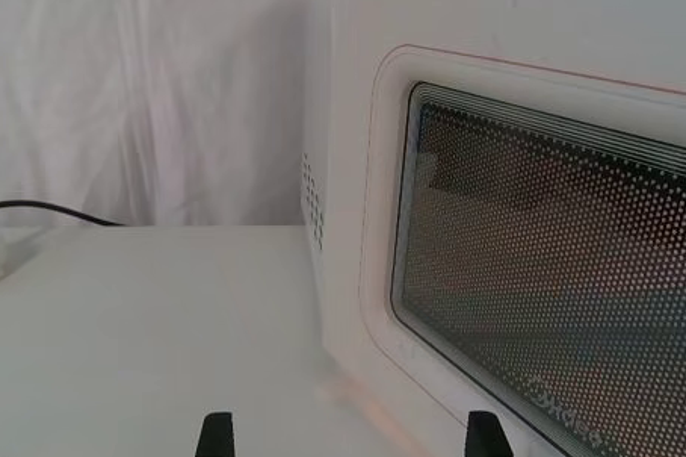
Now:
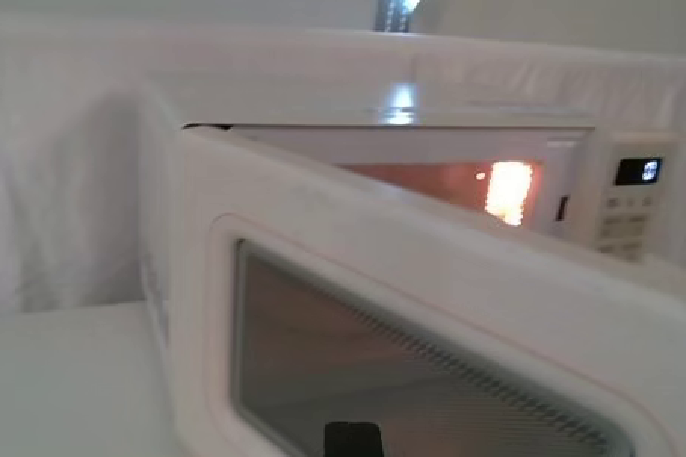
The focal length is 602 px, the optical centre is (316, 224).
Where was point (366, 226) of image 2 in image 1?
[604, 0]
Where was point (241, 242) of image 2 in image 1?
[414, 88]
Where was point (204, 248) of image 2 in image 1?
[367, 103]
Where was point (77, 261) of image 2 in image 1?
[239, 180]
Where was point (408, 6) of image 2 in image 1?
out of view
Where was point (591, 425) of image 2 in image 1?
out of view
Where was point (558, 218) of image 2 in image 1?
out of view
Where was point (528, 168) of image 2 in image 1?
out of view
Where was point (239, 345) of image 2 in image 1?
[403, 228]
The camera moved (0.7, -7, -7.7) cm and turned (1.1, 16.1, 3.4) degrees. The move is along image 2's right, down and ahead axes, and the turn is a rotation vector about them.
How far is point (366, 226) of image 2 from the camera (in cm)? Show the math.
Same point in image 1: (604, 0)
Lens distortion: small
Corrected for the turn = (604, 0) rotated by (-1.1, -16.1, -3.4) degrees = (403, 21)
Shift in y = 21 - 226 = -205 px
Pixels from centre = 21 - 224 = -203 px
Depth = (focal length × move down - pixels from centre × move ahead) / shift = (602 × (-7) - (-203) × (-7.7)) / (-205) = (-4214 - 1563.1) / (-205) = -5777.1 / (-205) = 28.2 cm
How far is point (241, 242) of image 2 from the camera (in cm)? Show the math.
Same point in image 1: (414, 88)
Lens distortion: small
Corrected for the turn = (414, 88) rotated by (-1.1, -16.1, -3.4) degrees = (236, 100)
Shift in y = 100 - 242 = -142 px
Pixels from centre = 100 - 224 = -124 px
Depth = (focal length × move down - pixels from centre × move ahead) / shift = (602 × (-7) - (-124) × (-7.7)) / (-142) = (-4214 - 954.8) / (-142) = -5168.8 / (-142) = 36.4 cm
